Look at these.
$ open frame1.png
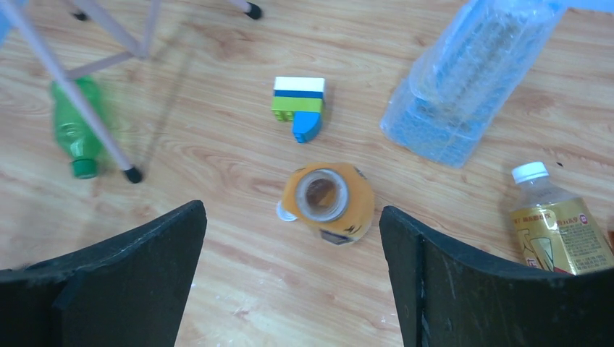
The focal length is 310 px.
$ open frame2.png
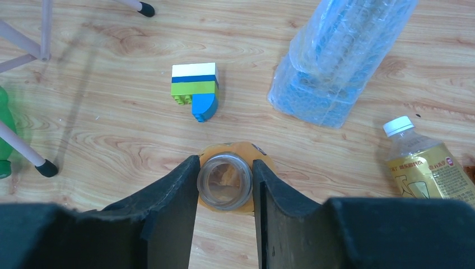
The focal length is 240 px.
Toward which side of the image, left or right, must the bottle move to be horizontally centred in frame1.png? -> left
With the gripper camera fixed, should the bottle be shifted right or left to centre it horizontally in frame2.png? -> left
